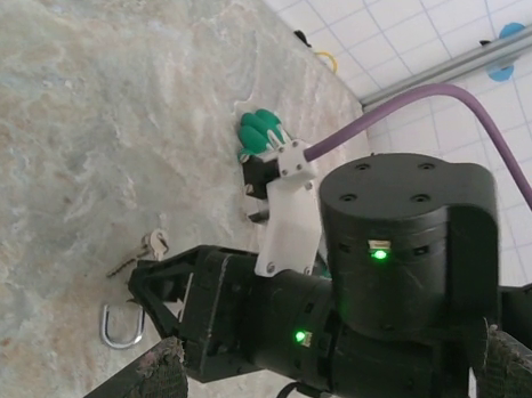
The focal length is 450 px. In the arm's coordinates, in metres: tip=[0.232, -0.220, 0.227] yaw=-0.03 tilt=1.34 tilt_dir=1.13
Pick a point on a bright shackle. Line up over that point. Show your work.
Bright shackle: pixel (106, 326)
Where the gripper would land: left of the image
Error right in the image ≈ 0.085 m
Error up in the image ≈ 0.076 m
Image right, in the arm's axes = (cos(yaw), sin(yaw)) = (cos(-0.03), sin(-0.03)) = (1.000, -0.030)
Image up, in the arm's axes = (-sin(yaw), cos(yaw)) = (0.030, 1.000)
Move = error right * image right + error up * image up = 0.085 * (1.000, -0.030) + 0.076 * (0.030, 1.000) = (0.087, 0.073) m
Goal = tip + move = (0.232, -0.220) + (0.087, 0.073) = (0.319, -0.147) m
Length of the move = sqrt(0.087^2 + 0.073^2) = 0.114 m
Lined up before the move (within 0.02 m)? 0.114 >= 0.02, so no
